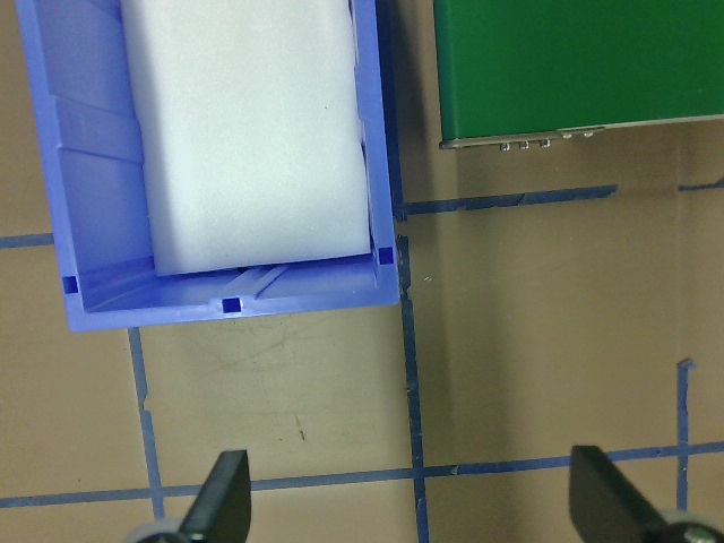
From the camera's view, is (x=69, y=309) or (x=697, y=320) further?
(x=697, y=320)

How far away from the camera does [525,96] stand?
363 millimetres

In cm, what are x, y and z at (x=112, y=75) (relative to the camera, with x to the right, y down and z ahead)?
(-18.5, -14.3, 38.0)

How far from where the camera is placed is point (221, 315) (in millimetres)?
316

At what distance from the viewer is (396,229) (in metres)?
0.448

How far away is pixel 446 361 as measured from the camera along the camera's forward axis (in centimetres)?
46.3

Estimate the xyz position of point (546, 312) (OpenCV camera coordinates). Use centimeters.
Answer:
(15.7, 3.6, 45.6)

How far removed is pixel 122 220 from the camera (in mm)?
376

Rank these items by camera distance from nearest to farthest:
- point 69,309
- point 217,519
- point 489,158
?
point 217,519 → point 69,309 → point 489,158

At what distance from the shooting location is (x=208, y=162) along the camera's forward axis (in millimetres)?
411

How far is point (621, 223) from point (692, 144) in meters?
0.085

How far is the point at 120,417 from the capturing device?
475mm

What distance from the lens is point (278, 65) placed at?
1.313 ft

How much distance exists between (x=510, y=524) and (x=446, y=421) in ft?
0.387

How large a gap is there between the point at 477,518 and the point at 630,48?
41.0 cm

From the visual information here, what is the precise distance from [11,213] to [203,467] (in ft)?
0.918

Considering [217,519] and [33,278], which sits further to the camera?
[33,278]

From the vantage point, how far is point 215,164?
411 mm

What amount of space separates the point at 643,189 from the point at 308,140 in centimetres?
28.1

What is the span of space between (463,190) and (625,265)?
154 mm

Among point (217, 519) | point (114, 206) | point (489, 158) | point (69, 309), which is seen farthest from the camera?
point (489, 158)

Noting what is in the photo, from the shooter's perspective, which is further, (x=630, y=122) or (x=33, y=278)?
(x=33, y=278)

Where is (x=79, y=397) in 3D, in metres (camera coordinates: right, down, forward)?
(-0.259, 0.114, 0.473)
